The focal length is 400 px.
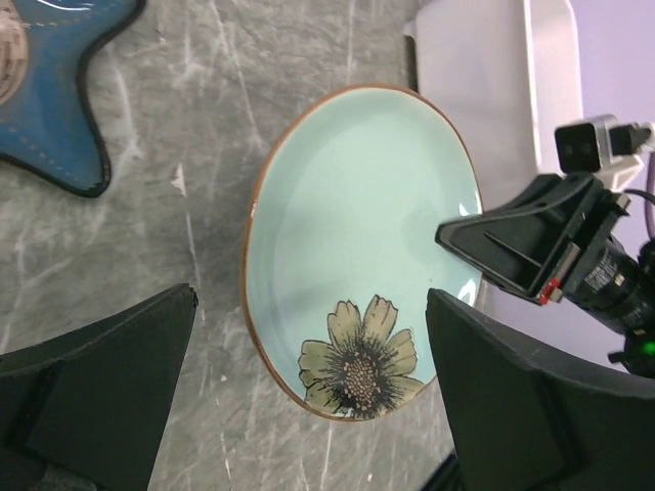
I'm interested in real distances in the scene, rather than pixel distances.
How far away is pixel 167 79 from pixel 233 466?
313 mm

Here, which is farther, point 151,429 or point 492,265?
point 492,265

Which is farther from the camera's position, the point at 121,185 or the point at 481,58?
the point at 481,58

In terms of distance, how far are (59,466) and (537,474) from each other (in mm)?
90

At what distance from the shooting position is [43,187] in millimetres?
241

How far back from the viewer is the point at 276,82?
0.38 meters

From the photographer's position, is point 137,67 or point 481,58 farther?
point 481,58

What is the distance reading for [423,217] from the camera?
276 mm

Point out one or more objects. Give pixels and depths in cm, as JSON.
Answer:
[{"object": "glossy blue star-shaped dish", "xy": [51, 97], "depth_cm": 22.8}]

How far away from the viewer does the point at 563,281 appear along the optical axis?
282 millimetres

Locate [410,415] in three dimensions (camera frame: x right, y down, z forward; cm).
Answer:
(11.2, 22.2, 52.7)

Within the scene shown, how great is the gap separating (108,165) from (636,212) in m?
0.74

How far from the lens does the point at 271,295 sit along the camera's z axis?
0.641 ft

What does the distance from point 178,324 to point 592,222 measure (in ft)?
0.95

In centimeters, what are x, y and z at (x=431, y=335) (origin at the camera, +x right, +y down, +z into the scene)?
(3.7, 3.1, 14.2)

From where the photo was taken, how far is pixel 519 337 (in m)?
0.10

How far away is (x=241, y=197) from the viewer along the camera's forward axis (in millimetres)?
347

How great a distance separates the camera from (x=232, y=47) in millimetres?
347
